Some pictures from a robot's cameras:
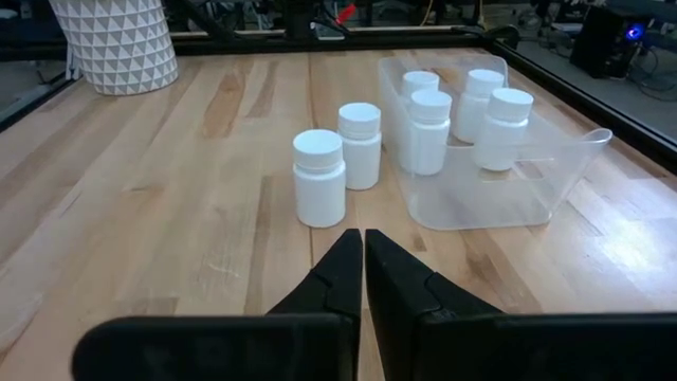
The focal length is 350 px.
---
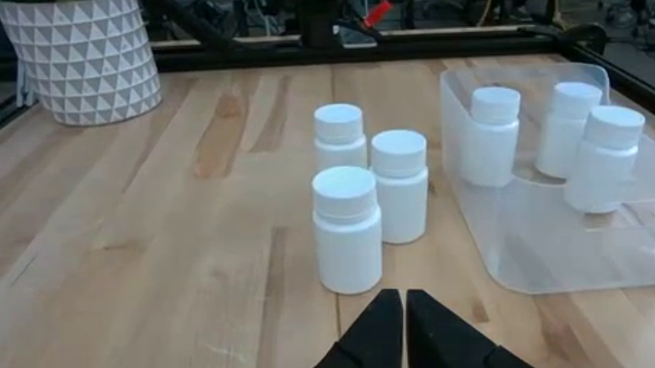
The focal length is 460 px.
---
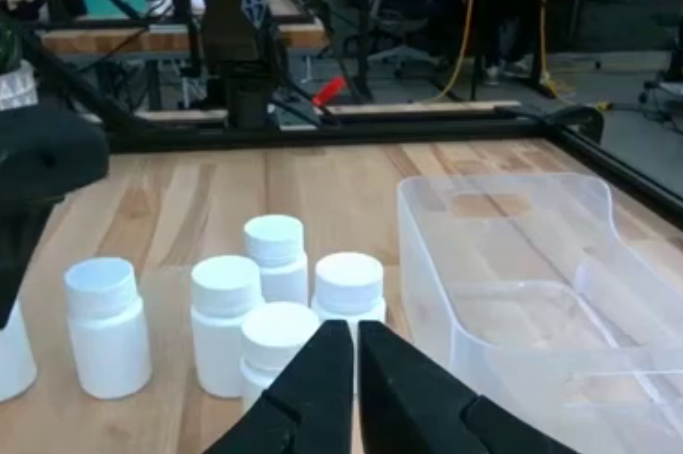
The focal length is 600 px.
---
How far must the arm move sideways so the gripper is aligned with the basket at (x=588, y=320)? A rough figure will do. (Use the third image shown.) 17cm right
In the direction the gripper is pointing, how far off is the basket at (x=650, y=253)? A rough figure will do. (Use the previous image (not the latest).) 14cm
